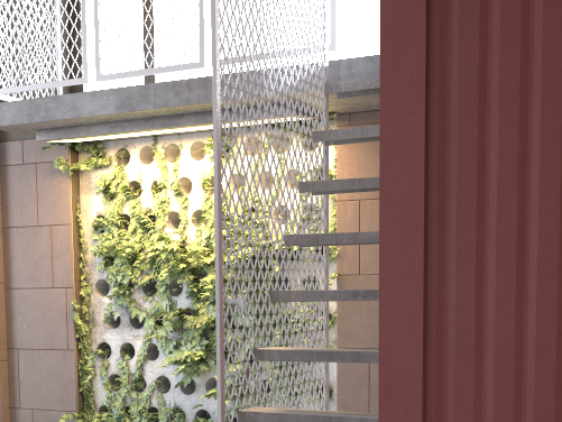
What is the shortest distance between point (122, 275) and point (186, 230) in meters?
0.66

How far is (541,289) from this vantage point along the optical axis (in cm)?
328

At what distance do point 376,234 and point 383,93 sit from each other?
65.1 inches

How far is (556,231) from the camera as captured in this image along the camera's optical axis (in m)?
3.27

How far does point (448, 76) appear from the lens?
3472 millimetres

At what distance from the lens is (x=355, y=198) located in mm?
6833

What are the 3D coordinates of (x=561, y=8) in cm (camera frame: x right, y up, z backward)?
(88, 62, -332)

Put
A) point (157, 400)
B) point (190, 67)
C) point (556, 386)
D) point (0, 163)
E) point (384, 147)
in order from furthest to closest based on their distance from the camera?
point (0, 163) > point (157, 400) > point (190, 67) > point (384, 147) > point (556, 386)

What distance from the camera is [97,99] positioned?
680cm

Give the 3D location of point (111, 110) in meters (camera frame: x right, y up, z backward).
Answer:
(-1.13, 0.65, -6.75)

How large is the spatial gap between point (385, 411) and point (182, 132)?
14.8 feet

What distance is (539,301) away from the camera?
327cm

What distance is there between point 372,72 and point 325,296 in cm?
158

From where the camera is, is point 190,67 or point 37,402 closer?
point 190,67

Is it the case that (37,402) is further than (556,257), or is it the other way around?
(37,402)

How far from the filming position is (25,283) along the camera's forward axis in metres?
8.08

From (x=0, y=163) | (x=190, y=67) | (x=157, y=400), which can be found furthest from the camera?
(x=0, y=163)

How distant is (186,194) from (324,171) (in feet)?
6.98

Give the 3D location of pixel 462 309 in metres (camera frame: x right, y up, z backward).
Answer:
(0.62, -0.33, -3.38)

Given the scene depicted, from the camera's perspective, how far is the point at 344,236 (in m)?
5.17

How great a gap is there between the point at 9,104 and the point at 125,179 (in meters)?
1.12

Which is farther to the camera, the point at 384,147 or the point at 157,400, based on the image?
the point at 157,400

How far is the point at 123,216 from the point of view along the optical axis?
7879 mm
